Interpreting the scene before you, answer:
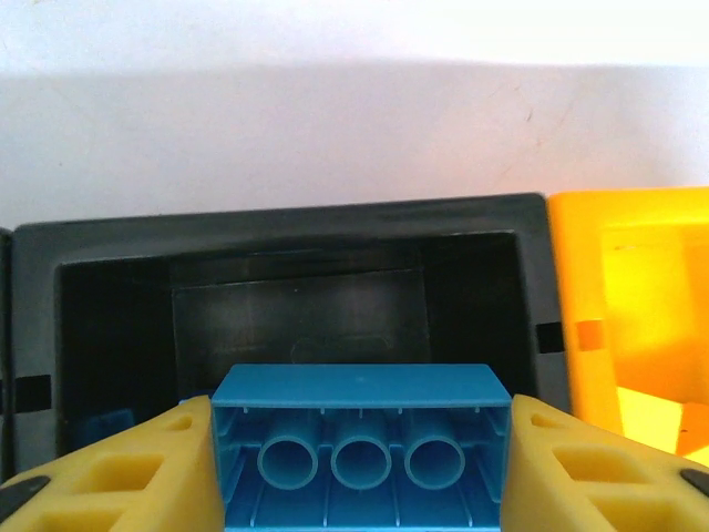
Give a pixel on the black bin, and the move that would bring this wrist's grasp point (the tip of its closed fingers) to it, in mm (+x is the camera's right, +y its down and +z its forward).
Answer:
(278,227), offset (-19, -43, 4)

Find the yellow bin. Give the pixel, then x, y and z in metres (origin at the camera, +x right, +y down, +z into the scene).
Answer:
(632, 300), at (0.118, 0.015, 0.185)

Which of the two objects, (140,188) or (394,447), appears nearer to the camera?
(394,447)

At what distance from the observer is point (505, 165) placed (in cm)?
18.9

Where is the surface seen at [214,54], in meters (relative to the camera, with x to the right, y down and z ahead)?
(-0.058, -0.086, 0.177)

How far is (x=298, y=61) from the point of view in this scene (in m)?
0.18

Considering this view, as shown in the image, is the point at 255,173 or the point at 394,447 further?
the point at 255,173

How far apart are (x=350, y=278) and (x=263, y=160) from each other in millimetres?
59

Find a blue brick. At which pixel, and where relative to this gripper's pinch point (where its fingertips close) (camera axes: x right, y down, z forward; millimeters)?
(360,444), offset (0, 2, -4)

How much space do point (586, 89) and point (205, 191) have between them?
174 mm

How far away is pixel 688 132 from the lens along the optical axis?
20.1cm

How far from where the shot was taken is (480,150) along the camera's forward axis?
0.19 metres

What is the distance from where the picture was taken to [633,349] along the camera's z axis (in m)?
0.18

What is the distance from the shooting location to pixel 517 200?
0.10 m

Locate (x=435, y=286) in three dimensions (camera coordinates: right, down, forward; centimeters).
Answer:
(3.0, 0.8, 16.0)

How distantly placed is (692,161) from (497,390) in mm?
186

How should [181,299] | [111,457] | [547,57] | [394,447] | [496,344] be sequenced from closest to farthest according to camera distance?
[111,457]
[394,447]
[496,344]
[181,299]
[547,57]

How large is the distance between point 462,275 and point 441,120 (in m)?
0.08

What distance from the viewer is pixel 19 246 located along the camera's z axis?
89mm

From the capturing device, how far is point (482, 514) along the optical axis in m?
0.09
